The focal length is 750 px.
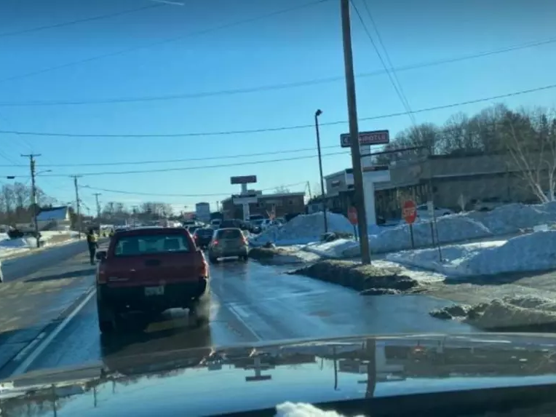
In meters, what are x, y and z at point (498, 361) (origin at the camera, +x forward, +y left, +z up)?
(4.62, -1.36, -0.94)

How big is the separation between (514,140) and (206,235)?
70.0ft

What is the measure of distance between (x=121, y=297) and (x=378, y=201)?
67.9m

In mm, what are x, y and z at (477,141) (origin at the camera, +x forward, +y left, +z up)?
(67460, -18000, 6033)

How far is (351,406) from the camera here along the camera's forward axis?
146 inches

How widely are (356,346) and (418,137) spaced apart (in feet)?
245

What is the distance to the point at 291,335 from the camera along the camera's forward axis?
11186mm

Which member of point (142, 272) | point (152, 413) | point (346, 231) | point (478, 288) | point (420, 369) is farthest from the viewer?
point (346, 231)

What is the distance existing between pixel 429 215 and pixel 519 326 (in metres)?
12.7

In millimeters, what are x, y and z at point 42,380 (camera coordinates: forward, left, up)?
(5264, 1632, -1191)

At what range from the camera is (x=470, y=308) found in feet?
39.5

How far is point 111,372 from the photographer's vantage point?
5264 mm

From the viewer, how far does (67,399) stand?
4.28 metres

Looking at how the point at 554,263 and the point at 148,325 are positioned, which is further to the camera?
the point at 554,263

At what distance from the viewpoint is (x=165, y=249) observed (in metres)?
13.7

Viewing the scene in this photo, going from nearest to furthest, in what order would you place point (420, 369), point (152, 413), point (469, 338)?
point (152, 413)
point (420, 369)
point (469, 338)

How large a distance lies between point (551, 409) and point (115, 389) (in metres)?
2.46

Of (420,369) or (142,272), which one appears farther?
(142,272)

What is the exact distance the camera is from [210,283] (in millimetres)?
22258

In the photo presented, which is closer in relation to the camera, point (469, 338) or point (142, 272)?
point (469, 338)

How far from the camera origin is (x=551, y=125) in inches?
1829

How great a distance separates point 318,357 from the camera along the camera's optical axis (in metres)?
5.15

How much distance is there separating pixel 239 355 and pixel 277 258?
2802 centimetres
